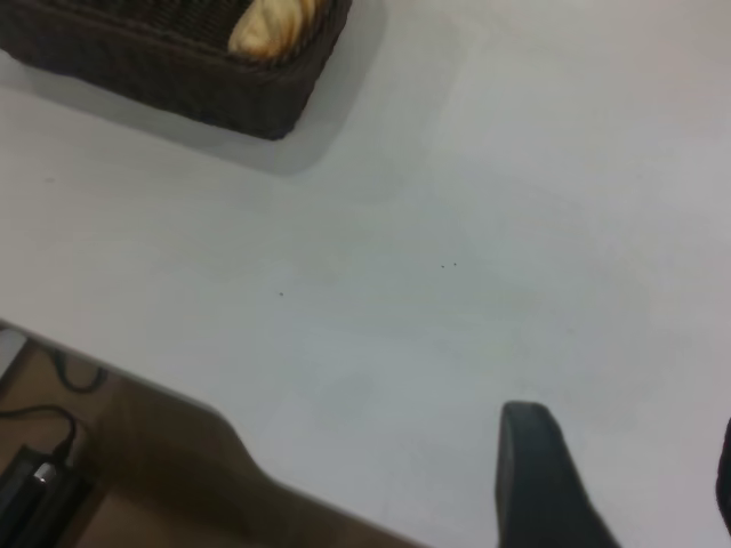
Query: Estimate the camera's range to the spot at (168,512).
Result: 49.2 inches
Query: Please estimate how far the spot at (372,378) lies from the spot at (112,441).
Result: 39.9 inches
Query: Give me the depth of the spot at (112,441).
Result: 51.5 inches
Query: How far is the spot at (43,315) from the spot at (596,411)?
Result: 14.1 inches
Query: Tell which is farther away: the spot at (122,155) or the spot at (642,385).
Result: the spot at (122,155)
Query: What's the camera's distance to the spot at (43,315)?
Result: 18.0 inches
Query: Measure how far the spot at (168,512) and the spot at (642,385) are from each other.
Result: 40.2 inches
Query: What distance is the spot at (596,411) from the camera at?
Result: 17.1 inches
